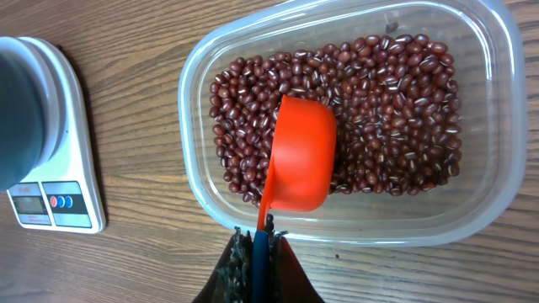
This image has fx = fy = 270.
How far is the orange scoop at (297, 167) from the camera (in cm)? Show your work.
Actual size ≈ 3.1 cm
Edge pixels: (270, 162), (331, 174)
Size in pixels = √((331 − 270)² + (174 − 162)²) = 62 px
Depth = focal length × actual size ÷ size in pixels = 270 × 3.1 ÷ 62 = 13.5 cm
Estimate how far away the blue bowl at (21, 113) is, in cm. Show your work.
Actual size ≈ 10.5 cm
Edge pixels: (22, 68), (22, 178)
Size in pixels = 178 − 68 = 110 px
Depth = focal length × actual size ÷ size in pixels = 270 × 10.5 ÷ 110 = 25.8 cm
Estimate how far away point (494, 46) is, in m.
0.156
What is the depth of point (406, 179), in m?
0.152
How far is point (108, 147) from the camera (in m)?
0.293
